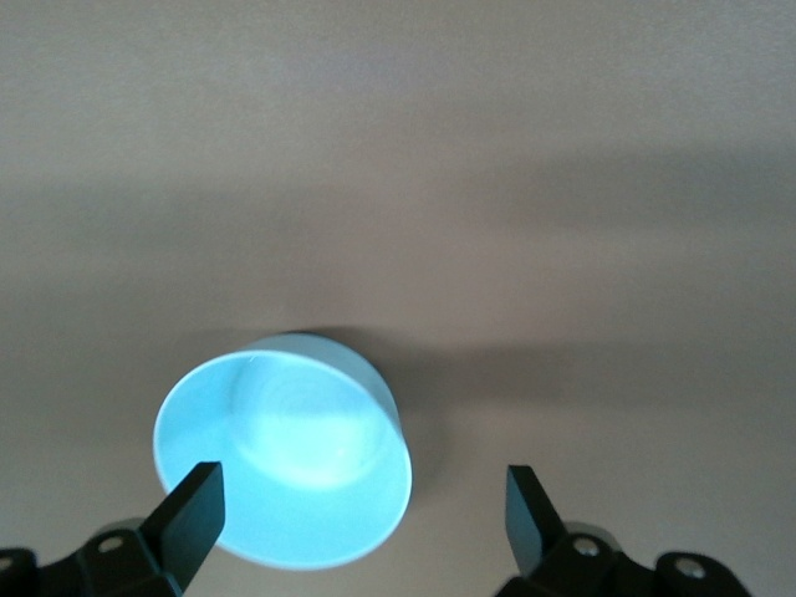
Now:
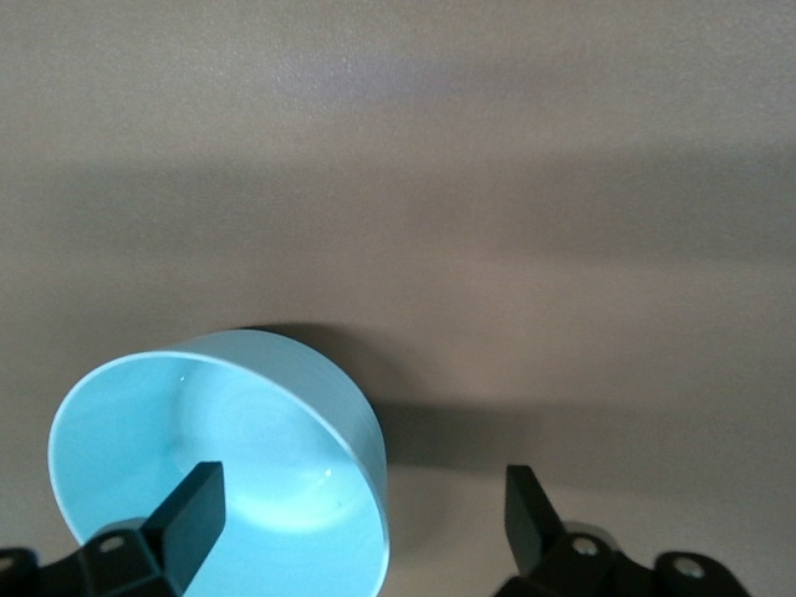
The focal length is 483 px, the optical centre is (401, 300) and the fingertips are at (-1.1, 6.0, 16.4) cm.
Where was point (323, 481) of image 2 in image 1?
[350, 445]
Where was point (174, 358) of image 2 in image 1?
[230, 359]
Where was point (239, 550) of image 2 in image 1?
[285, 503]
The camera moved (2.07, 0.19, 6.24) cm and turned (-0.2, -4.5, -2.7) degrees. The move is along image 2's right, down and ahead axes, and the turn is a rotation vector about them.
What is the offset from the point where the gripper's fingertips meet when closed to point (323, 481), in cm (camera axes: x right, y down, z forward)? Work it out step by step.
In image 1: (350, 445)
Lens distortion: small
Corrected for the turn = (350, 445) rotated by (0.2, 4.5, 2.7) degrees = (381, 441)
Parallax in x = 381 - 323 = 58 px
Pixels from centre = 381 - 401 = -20 px
Depth = (focal length · move right - pixels from centre · move ahead) / parallax = (483 · 2.07 - (-20) · 6.24) / 58 = (999.81 - (-124.8)) / 58 = 1124.61 / 58 = 19.4 cm
Right of the camera = (x - centre x) · depth / focal length = (323 - 401) · 19.4 / 483 = -3.1 cm
Down from the camera = (y - centre y) · depth / focal length = (481 - 300) · 19.4 / 483 = 7.3 cm
Offset = (right, down, depth) - fingertips = (-3.1, 7.3, 19.4) - (-1.1, 6.0, 16.4) = (-2.0, 1.3, 3.0) cm
If I closed now, would that point be between the fingertips? no
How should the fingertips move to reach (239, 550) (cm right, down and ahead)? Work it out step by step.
In image 1: (285, 503)
Lens distortion: small
Corrected for the turn = (285, 503) rotated by (0.2, 4.5, 2.7) degrees = (315, 493)
Parallax in x = 315 - 239 = 76 px
Pixels from centre = 315 - 401 = -86 px
Depth = (focal length · move right - pixels from centre · move ahead) / parallax = (483 · 2.07 - (-86) · 6.24) / 76 = (999.81 - (-536.64)) / 76 = 1536.45 / 76 = 20.2 cm
Right of the camera = (x - centre x) · depth / focal length = (239 - 401) · 20.2 / 483 = -6.8 cm
Down from the camera = (y - centre y) · depth / focal length = (550 - 300) · 20.2 / 483 = 10.5 cm
Offset = (right, down, depth) - fingertips = (-6.8, 10.5, 20.2) - (-1.1, 6.0, 16.4) = (-5.7, 4.5, 3.8) cm
If I closed now, would that point be between the fingertips? no
